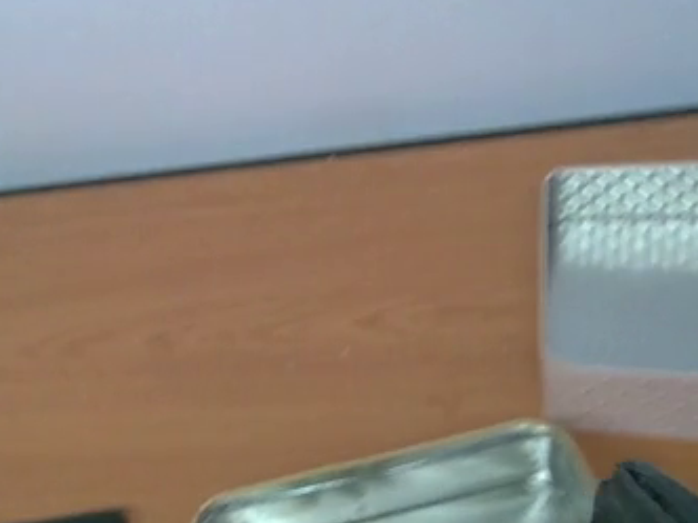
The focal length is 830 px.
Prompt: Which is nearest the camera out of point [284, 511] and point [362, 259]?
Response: Point [284, 511]

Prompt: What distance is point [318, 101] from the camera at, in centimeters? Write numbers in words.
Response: Seventy-one centimetres

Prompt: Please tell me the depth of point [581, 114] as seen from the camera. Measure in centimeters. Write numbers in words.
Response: Seventy-two centimetres

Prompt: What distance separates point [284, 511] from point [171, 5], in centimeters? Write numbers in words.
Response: Forty-two centimetres

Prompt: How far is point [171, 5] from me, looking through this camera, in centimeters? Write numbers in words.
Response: Sixty-five centimetres

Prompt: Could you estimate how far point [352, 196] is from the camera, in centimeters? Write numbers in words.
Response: Sixty-five centimetres

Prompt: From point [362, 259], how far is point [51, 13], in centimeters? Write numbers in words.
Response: Thirty-four centimetres

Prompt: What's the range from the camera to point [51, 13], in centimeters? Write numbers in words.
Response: Sixty-six centimetres

